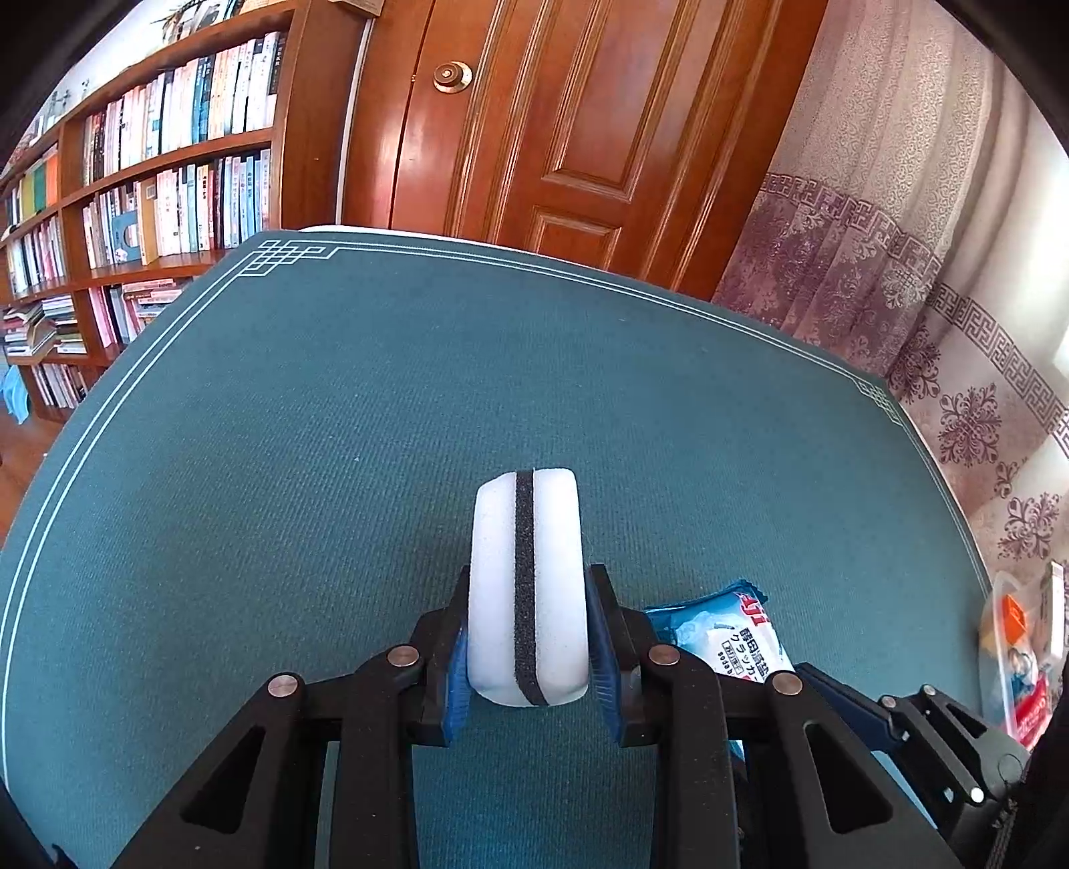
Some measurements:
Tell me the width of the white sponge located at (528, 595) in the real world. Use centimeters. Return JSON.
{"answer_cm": 2.8}
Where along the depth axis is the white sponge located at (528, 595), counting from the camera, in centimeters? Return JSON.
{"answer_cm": 9.3}
